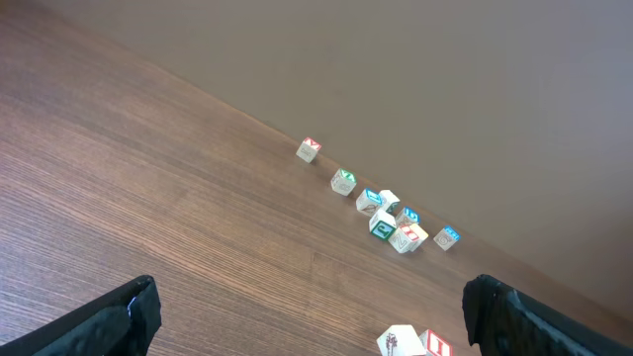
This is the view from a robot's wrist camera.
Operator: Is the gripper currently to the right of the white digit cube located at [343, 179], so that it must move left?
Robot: no
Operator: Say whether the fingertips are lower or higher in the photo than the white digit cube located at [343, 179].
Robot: lower
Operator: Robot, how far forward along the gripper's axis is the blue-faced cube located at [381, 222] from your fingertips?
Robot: 338 mm
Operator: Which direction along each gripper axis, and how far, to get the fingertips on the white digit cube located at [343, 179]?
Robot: right: 42 mm, down: 165 mm, forward: 411 mm
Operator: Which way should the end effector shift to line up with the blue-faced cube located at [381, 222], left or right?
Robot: right
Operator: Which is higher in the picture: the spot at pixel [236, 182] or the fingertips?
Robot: the spot at pixel [236, 182]
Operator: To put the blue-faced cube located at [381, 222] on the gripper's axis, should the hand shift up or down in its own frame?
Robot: down
